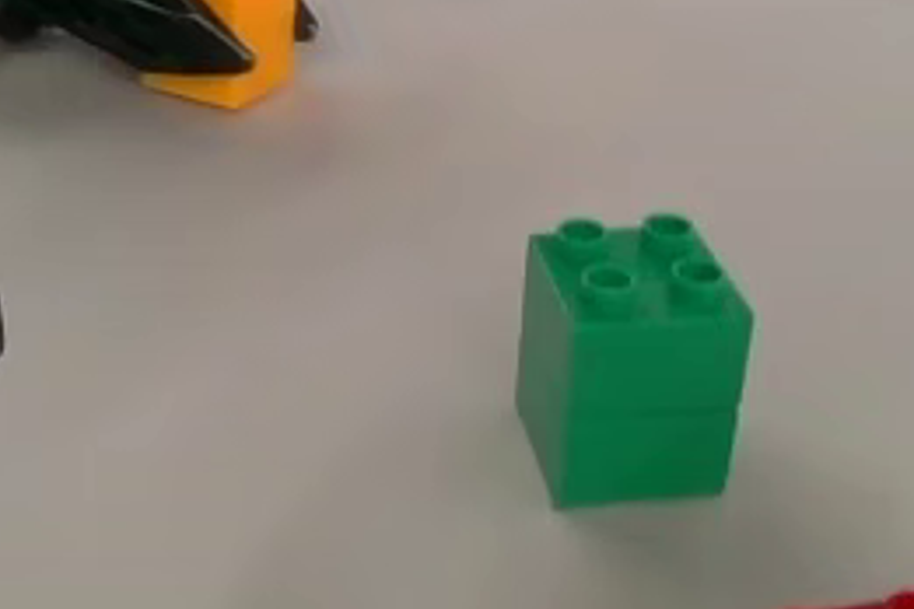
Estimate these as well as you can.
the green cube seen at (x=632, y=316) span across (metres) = 0.04
